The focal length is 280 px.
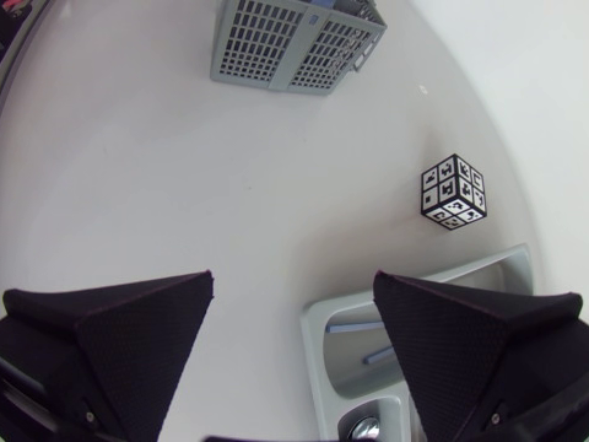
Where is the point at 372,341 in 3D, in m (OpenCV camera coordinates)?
(0.072, 0.113, 0.236)

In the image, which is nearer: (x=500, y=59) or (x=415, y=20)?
(x=500, y=59)

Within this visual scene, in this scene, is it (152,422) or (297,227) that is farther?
(297,227)

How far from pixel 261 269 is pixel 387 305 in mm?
134

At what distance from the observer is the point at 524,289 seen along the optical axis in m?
0.296

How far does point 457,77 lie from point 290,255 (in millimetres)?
599

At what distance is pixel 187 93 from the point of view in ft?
0.795

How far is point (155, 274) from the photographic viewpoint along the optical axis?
0.189 metres

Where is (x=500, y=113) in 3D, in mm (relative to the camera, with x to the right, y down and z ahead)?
(498, -253, 503)

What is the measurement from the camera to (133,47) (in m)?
0.233

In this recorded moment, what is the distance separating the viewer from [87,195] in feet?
0.597

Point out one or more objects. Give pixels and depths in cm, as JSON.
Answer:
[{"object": "basket", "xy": [297, 44], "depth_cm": 22.0}, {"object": "cube", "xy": [453, 192], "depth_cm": 26.5}]

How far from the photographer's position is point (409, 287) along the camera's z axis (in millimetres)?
87

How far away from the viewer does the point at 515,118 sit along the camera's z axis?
46.7cm

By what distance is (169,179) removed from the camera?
213 millimetres

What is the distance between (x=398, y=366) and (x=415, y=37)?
0.650 meters

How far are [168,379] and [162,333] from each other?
1.9 cm
